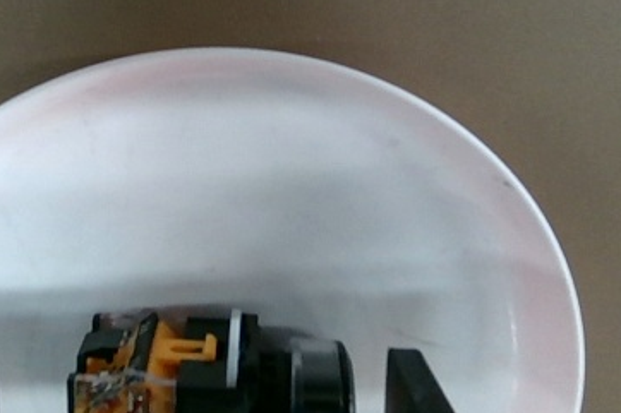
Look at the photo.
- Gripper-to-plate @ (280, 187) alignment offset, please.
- Right: 0.021 m; up: 0.043 m.
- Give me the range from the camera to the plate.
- 0.165 m.
